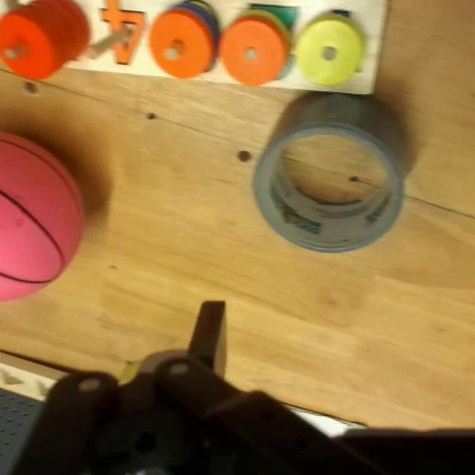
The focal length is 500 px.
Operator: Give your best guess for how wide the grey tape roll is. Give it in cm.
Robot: about 8.3 centimetres
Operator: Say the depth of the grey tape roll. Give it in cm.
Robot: about 33.7 centimetres
